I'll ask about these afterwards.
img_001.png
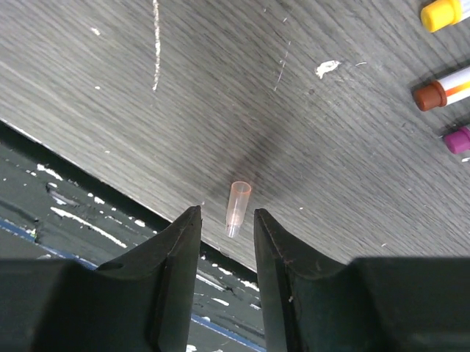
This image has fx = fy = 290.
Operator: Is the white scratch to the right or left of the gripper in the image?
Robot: right
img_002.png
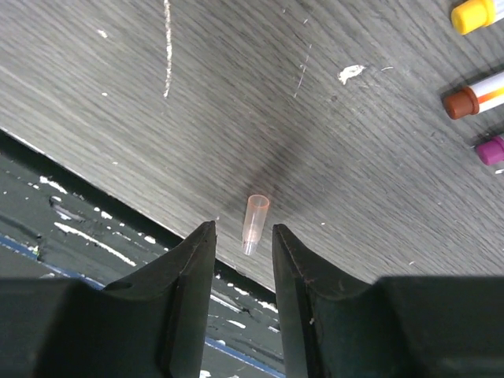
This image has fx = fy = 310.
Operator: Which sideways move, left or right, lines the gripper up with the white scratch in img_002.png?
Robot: right
